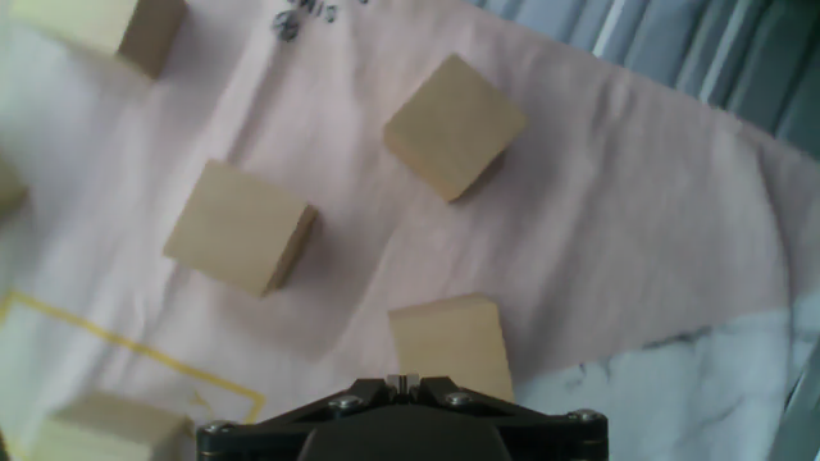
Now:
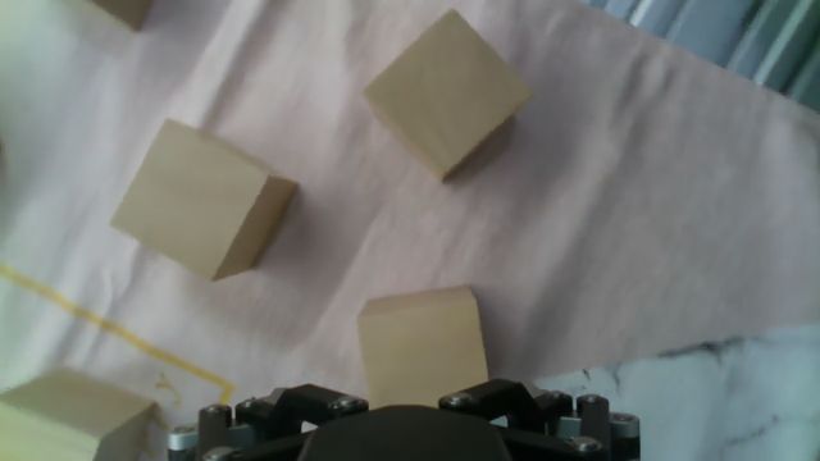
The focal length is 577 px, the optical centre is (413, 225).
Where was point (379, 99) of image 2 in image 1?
[399, 132]
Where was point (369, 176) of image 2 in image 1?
[382, 200]
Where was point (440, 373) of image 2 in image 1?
[464, 368]
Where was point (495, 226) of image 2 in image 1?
[495, 238]
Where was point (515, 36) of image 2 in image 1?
[503, 73]
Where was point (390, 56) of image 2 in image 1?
[395, 94]
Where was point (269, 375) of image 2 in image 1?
[298, 386]
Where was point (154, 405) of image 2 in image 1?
[187, 419]
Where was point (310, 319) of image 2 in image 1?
[334, 332]
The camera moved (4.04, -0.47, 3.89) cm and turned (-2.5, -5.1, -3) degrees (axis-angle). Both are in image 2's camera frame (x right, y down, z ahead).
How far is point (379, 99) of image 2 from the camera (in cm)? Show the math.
In image 1: (399, 132)
Lens distortion: small
With the camera's turn undone = (399, 132) rotated by (2.5, 5.1, 3) degrees = (456, 106)
Disparity in x = 456 − 379 = 77 px
Pixels from centre = 456 − 413 = 43 px
Depth = (focal length × move right − pixels from centre × move ahead) / disparity = (577 × 4.04 − 43 × 3.89) / 77 = (2331.08 − 167.27) / 77 = 2163.81 / 77 = 28.1 cm
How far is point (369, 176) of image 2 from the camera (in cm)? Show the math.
In image 1: (382, 200)
Lens distortion: small
With the camera's turn undone = (382, 200) rotated by (2.5, 5.1, 3) degrees = (435, 174)
Disparity in x = 435 − 369 = 66 px
Pixels from centre = 435 − 413 = 22 px
Depth = (focal length × move right − pixels from centre × move ahead) / disparity = (577 × 4.04 − 22 × 3.89) / 66 = (2331.08 − 85.58) / 66 = 2245.5 / 66 = 34.0 cm
